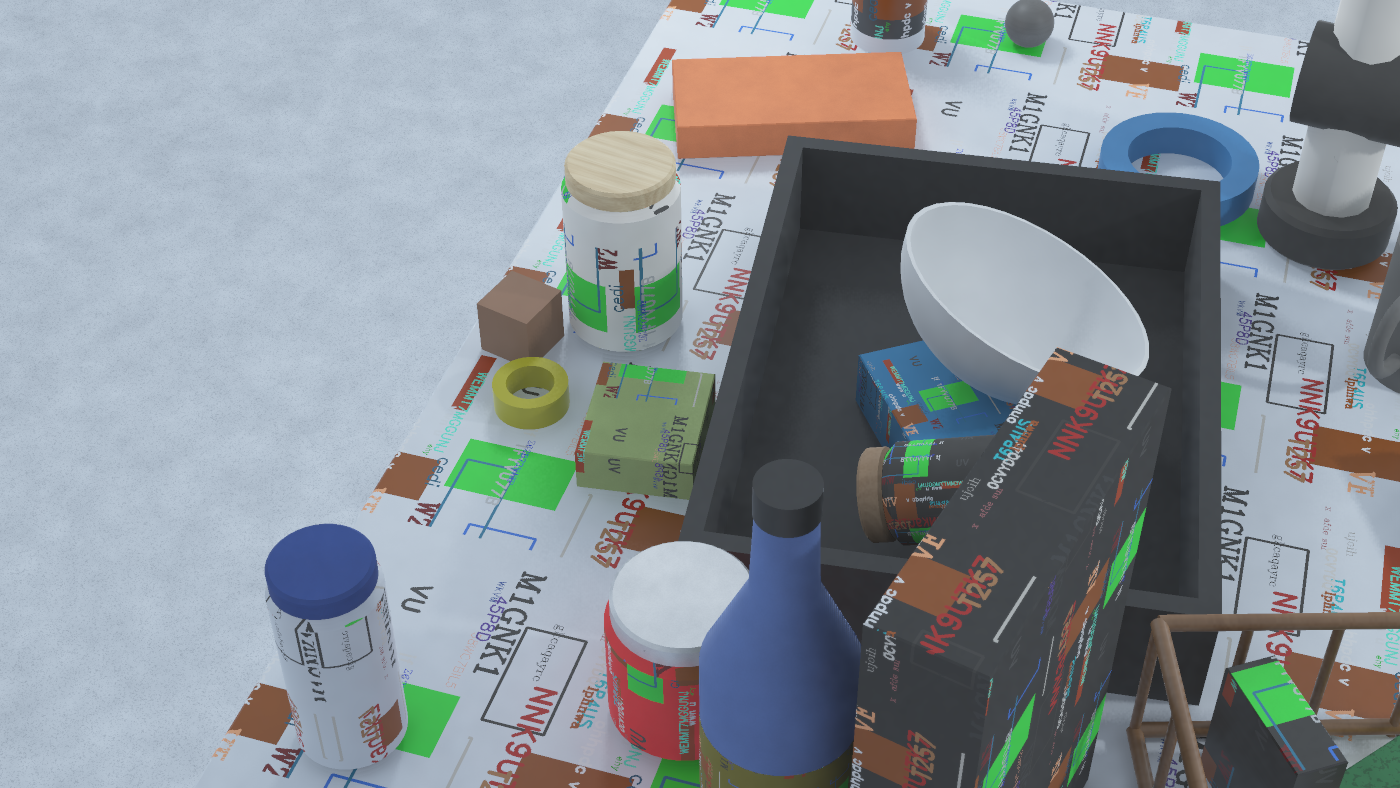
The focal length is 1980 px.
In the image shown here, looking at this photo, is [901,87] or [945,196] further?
[901,87]

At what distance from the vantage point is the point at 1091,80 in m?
1.579

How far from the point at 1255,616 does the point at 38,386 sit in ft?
5.705

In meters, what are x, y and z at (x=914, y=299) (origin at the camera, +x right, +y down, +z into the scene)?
(0.129, -0.057, 1.185)

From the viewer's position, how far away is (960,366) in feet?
3.868

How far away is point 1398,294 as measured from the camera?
1.271m

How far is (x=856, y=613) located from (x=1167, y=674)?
0.618 ft

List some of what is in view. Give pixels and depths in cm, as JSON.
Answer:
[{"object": "ball", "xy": [1029, 23], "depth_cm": 158.6}, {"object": "bowl", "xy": [1010, 299], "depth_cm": 129.0}]

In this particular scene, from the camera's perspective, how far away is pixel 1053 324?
128.3 centimetres

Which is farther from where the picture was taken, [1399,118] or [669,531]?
[1399,118]

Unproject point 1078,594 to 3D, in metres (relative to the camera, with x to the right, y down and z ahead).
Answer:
(0.165, 0.087, 0.860)

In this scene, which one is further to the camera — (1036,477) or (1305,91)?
(1305,91)

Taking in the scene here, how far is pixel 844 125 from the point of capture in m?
1.490

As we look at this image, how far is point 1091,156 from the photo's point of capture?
1503mm

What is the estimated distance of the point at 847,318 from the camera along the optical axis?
1361 mm

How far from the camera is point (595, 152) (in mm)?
1281

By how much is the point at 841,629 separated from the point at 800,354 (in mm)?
470

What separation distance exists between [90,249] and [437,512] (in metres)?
1.510
